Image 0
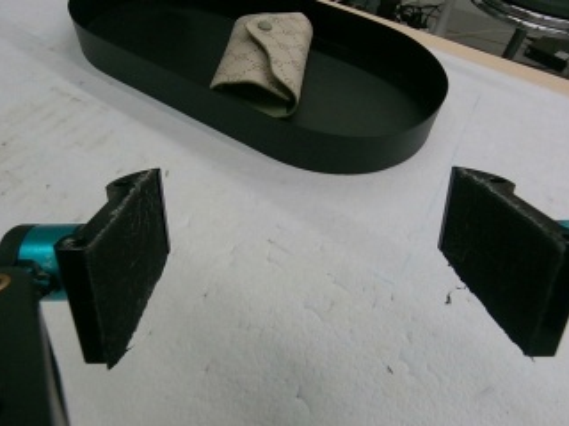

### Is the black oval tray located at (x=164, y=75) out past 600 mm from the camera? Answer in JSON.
{"value": false}

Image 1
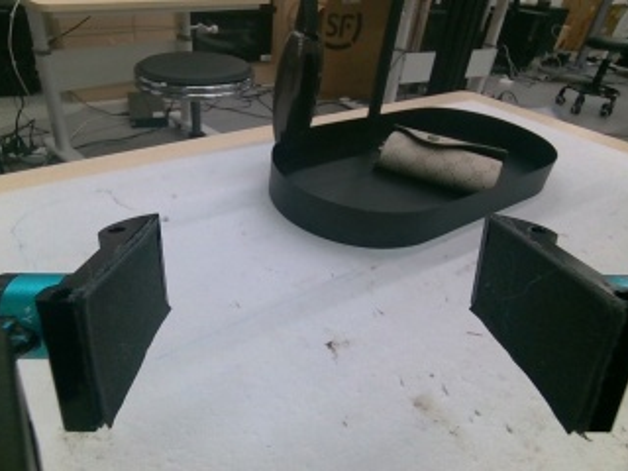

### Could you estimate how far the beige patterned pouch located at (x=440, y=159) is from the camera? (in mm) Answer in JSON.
{"value_mm": 381}

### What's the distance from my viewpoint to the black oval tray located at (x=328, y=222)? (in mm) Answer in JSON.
{"value_mm": 295}

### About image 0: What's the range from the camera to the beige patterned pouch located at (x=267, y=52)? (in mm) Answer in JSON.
{"value_mm": 260}

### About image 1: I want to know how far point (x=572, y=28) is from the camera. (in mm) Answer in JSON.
{"value_mm": 3504}

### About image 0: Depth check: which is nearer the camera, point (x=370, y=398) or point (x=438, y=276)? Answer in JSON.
{"value": "point (x=370, y=398)"}

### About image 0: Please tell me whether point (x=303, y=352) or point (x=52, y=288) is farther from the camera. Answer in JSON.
{"value": "point (x=303, y=352)"}

